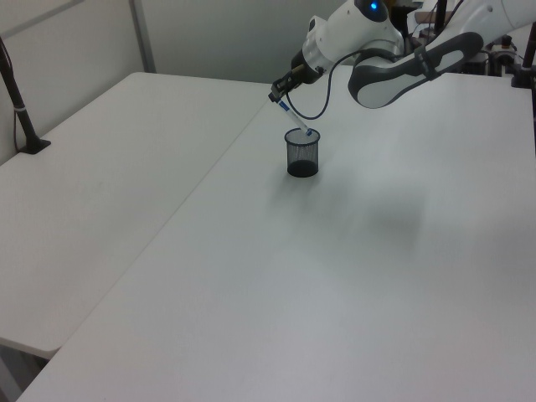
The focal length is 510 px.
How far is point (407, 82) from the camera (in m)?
0.973
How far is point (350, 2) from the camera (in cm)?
97.9
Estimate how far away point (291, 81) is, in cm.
114.9
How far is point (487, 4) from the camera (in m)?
0.870
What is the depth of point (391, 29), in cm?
100.8
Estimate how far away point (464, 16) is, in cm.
89.1
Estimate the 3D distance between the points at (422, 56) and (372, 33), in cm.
11.6
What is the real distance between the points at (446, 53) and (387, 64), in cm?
11.4
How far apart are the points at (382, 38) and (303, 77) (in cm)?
19.3
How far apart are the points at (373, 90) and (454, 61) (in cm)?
15.2
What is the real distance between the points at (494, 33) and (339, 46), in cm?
28.3
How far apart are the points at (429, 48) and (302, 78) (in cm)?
29.7
